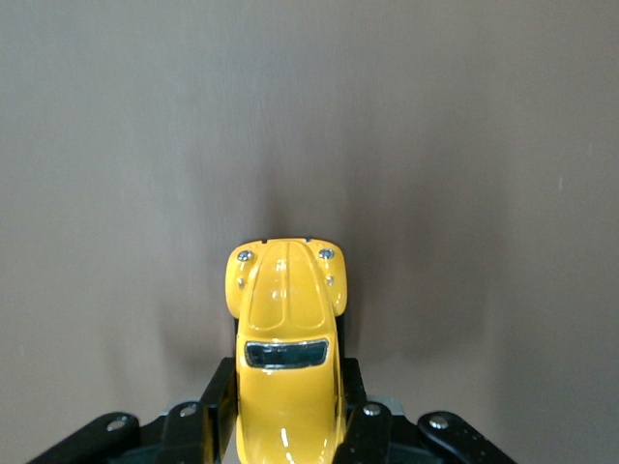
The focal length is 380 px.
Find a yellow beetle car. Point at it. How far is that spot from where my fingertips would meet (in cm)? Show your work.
Where the fingertips would meet: pixel (288, 377), depth ≈ 16.4 cm
Yellow beetle car: pixel (284, 282), depth ≈ 13.5 cm
Ahead = object depth − fingertip depth = 13.5 − 16.4 = -2.9 cm
Right of the fingertips ≈ 0.0 cm
Down from the fingertips ≈ -4.6 cm
Straight-line distance = √(ahead² + right² + down²) = √((-2.9)² + 0.0² + (-4.6)²) = 5.4 cm
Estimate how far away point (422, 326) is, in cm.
16.3
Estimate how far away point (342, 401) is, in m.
0.133
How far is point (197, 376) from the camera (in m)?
0.162
